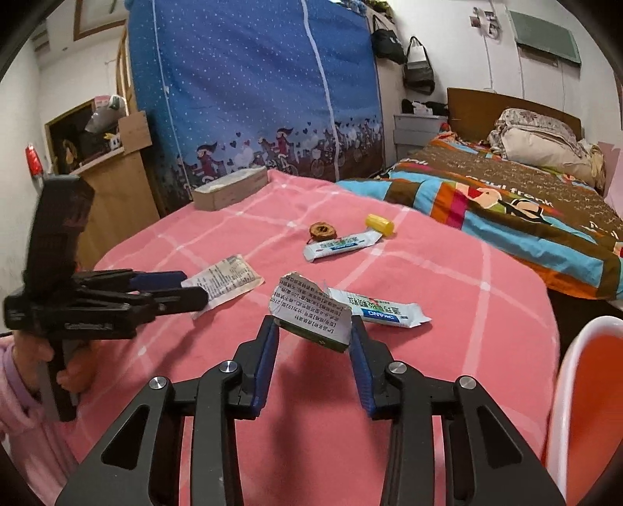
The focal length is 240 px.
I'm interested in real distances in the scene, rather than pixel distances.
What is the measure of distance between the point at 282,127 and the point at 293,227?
82.9cm

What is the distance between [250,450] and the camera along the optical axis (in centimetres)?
9.3

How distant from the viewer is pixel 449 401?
0.059 metres

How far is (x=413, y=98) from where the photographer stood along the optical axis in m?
1.794

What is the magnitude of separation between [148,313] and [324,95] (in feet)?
4.077

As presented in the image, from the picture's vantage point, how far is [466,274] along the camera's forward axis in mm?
170

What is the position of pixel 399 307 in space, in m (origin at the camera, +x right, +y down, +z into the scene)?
(0.058, 0.030, 0.143)

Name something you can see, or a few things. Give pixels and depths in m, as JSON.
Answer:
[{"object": "yellow cap", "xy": [380, 225], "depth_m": 0.228}, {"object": "blue wardrobe cover", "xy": [253, 97], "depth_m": 0.758}, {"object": "white-blue wrapper", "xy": [389, 313], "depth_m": 0.137}, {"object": "brown round scrap", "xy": [322, 231], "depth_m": 0.245}]

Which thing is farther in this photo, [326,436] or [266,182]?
[266,182]

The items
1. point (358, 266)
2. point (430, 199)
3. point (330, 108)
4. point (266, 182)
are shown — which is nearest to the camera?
point (358, 266)

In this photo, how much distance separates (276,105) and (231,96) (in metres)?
0.209

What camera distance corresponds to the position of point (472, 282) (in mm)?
162

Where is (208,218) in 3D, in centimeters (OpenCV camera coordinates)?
(-15.4, -6.4, 34.1)

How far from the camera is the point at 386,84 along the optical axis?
4.983ft

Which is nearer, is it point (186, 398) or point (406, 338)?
point (186, 398)

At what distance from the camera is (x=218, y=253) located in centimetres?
24.5

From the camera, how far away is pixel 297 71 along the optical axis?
0.840 metres

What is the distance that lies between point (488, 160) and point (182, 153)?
5.134 feet
